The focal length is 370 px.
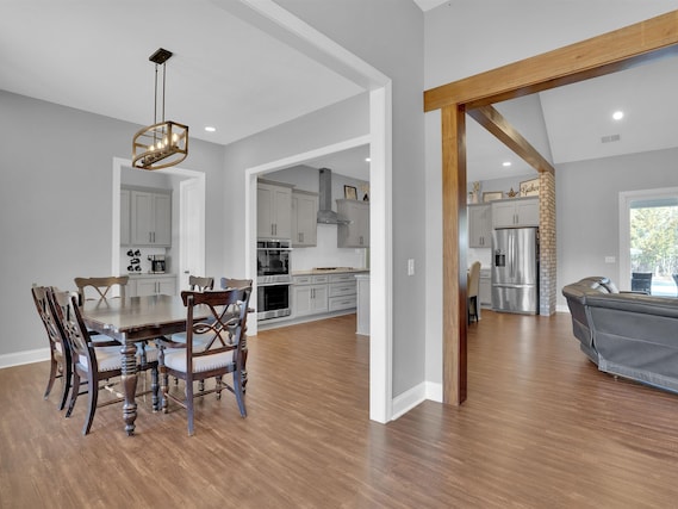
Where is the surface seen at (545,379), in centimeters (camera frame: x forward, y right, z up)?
(334, 192, -117)

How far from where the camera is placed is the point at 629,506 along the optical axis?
163cm

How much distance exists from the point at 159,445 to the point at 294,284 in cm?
390

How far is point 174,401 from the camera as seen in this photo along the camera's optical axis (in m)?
2.78

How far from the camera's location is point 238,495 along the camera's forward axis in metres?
1.81

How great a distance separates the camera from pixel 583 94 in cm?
560

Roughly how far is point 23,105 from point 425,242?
4596 millimetres

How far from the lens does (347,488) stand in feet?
6.02

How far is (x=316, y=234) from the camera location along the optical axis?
7.25 meters

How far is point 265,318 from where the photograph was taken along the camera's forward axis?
5.70 meters

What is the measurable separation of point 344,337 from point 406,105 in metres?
3.36

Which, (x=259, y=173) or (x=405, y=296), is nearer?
(x=405, y=296)

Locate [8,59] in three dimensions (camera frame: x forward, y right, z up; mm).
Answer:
(3416, -2934, 1740)

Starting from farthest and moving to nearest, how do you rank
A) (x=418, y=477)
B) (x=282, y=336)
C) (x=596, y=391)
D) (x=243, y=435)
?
(x=282, y=336) > (x=596, y=391) > (x=243, y=435) > (x=418, y=477)

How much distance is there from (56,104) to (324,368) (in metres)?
4.29

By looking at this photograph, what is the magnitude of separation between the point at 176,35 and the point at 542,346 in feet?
16.6

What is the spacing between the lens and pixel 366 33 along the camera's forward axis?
246cm

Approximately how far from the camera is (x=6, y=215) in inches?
161

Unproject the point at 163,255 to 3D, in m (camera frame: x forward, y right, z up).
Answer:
(6.91, -3.20, -0.02)

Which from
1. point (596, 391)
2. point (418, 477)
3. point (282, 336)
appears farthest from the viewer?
point (282, 336)

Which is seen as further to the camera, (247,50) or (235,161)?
(235,161)

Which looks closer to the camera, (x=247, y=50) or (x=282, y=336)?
(x=247, y=50)

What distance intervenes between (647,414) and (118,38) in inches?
196
